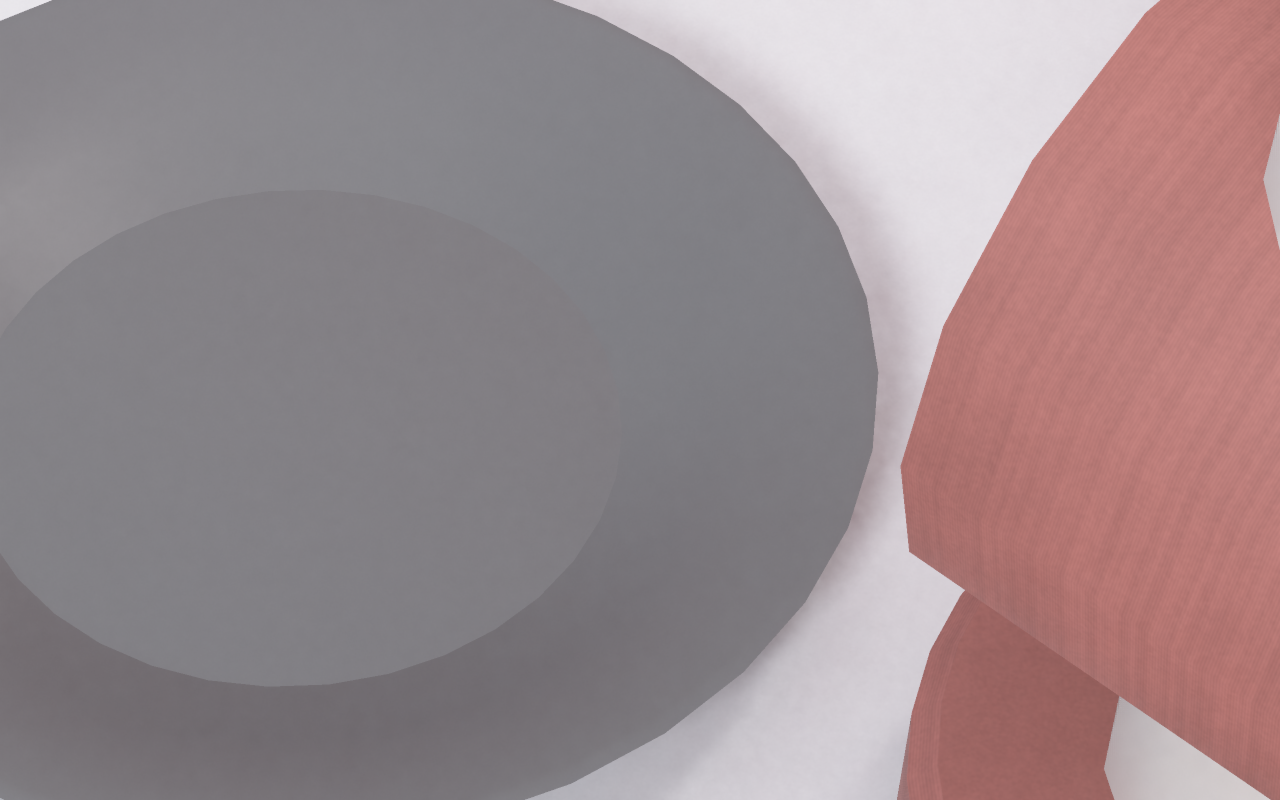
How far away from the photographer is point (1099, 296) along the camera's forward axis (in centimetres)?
39.3

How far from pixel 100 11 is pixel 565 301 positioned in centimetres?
9.9

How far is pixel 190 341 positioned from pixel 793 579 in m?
0.117

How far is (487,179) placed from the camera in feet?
1.912

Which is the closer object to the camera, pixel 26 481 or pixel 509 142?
pixel 26 481

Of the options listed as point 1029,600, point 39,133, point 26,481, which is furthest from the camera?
point 39,133

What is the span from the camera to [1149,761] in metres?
0.451

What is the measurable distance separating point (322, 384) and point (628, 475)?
54mm

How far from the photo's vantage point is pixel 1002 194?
0.596 m

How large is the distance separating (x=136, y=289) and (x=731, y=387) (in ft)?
0.340

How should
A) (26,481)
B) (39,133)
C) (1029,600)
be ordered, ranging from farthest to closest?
(39,133), (26,481), (1029,600)

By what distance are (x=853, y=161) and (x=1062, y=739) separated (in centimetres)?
15.5

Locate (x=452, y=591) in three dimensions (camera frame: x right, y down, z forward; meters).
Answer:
(-0.030, 0.030, 0.528)

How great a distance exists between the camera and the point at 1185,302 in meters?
0.387

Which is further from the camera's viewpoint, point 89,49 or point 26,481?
point 89,49

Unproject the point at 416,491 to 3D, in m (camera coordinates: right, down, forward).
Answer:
(-0.036, 0.015, 0.541)

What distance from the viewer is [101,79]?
58.4 centimetres

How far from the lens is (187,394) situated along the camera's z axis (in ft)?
1.813

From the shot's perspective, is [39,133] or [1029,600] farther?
[39,133]

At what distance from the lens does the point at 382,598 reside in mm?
526

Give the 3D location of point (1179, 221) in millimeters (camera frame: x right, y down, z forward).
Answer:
(63, -21, 389)

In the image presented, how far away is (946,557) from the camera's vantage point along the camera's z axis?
42.9 cm

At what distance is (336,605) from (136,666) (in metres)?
0.033
